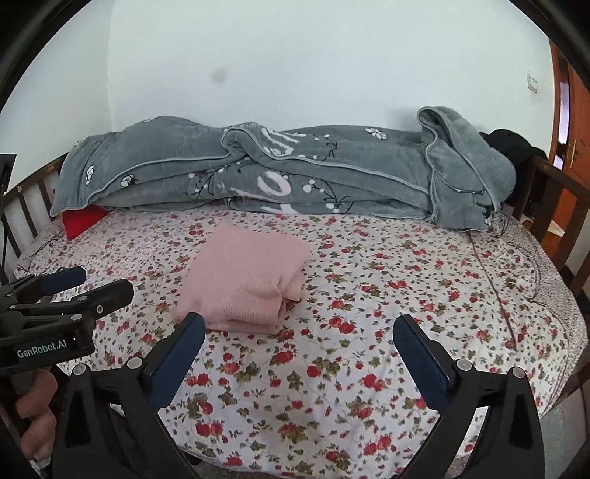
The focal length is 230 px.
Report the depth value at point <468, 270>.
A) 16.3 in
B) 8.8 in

A

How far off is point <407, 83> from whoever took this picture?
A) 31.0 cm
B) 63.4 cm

B

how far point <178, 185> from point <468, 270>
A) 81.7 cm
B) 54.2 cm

A

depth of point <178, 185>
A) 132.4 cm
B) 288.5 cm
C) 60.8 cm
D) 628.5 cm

C

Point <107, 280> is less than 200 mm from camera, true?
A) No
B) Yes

A

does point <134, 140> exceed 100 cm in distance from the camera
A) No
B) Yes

A

